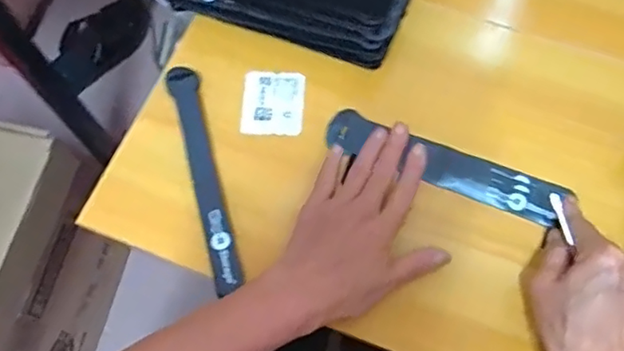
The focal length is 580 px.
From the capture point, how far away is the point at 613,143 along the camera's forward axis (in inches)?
19.47

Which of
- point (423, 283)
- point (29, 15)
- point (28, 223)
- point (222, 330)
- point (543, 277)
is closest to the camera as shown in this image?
point (222, 330)

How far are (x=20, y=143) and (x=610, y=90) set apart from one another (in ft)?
1.97

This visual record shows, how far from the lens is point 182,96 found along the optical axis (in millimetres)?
478

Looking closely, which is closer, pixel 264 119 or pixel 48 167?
pixel 264 119

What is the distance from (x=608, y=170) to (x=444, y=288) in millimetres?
182

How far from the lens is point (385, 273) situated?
399 millimetres

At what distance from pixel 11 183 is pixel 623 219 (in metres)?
0.60

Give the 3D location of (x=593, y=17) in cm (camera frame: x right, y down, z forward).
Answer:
(25.5, -14.4, 52.5)

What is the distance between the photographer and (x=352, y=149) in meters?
0.47

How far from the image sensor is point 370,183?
0.44 meters

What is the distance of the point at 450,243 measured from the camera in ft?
1.46

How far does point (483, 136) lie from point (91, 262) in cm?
59.2

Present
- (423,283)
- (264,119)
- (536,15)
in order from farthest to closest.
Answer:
(536,15), (264,119), (423,283)

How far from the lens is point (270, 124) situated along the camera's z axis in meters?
0.48

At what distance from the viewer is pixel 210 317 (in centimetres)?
34.6

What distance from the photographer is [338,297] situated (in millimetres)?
370

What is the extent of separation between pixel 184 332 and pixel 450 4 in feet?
1.26

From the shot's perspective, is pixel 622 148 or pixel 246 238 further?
pixel 622 148

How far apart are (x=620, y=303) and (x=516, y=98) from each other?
22.4cm

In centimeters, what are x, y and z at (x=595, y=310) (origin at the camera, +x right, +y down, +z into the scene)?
(17.6, 8.4, 35.9)

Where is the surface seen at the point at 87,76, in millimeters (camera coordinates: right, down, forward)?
(-419, -184, 1079)
